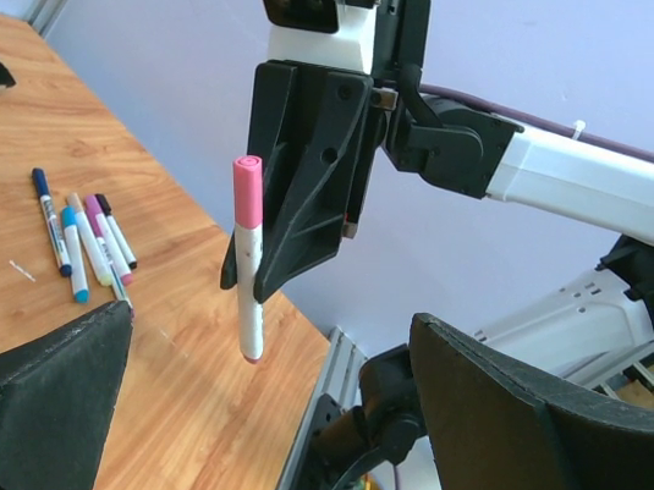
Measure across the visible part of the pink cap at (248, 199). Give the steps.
Physical size ≈ 3.1 cm
Edge pixels: (248, 157), (248, 227)
Apparent size = 227 - 157 = 70 px
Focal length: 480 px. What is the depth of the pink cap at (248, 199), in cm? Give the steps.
Distance from the camera = focal length * physical size / apparent size = 480 * 3.1 / 70 = 21.3 cm
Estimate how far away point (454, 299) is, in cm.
75.5
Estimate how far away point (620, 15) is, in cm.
60.2
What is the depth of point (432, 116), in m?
0.324
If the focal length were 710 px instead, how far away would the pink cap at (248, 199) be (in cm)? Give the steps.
Distance from the camera = focal length * physical size / apparent size = 710 * 3.1 / 70 = 31.4 cm
